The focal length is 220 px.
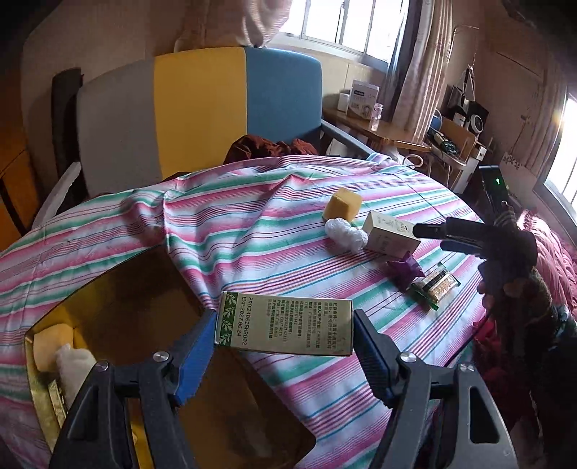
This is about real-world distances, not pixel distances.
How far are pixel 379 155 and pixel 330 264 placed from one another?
0.623m

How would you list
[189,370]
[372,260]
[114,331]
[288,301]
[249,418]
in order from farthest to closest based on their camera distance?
[372,260]
[114,331]
[249,418]
[288,301]
[189,370]

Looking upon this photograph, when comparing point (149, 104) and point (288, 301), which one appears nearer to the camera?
point (288, 301)

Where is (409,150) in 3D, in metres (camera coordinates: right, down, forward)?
(0.694, -0.554, 0.987)

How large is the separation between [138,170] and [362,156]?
91.0cm

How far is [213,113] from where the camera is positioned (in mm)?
727

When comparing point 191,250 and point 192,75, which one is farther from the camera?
point 192,75

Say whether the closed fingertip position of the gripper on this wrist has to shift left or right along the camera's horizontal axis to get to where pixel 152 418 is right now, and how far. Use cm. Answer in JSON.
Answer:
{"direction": "left", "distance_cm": 3.5}

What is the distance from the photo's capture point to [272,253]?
0.328 metres

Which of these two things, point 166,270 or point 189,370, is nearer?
point 189,370

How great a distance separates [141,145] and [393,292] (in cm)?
95.4

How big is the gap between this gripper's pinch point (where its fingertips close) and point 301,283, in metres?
0.170

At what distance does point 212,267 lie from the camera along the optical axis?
0.965ft

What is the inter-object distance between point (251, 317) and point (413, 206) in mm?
557

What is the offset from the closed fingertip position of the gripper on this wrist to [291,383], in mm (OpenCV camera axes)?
(8, 99, 66)

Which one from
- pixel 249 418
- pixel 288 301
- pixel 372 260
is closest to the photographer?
pixel 288 301

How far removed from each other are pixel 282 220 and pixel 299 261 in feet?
0.309

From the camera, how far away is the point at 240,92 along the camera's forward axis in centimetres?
71.6

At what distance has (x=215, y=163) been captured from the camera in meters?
0.861

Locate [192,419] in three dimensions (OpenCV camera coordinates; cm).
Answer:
(-9.3, 17.2, 16.3)

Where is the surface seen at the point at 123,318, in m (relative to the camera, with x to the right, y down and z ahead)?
(-0.208, 0.086, 0.223)

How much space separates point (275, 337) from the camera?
3.88 inches

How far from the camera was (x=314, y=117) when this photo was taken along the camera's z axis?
901 millimetres

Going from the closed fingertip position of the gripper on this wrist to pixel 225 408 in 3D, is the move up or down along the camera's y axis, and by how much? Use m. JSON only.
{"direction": "down", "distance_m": 0.124}

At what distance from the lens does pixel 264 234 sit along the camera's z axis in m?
0.345

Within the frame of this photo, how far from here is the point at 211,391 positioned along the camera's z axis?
18.9 cm

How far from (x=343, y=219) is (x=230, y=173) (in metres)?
0.243
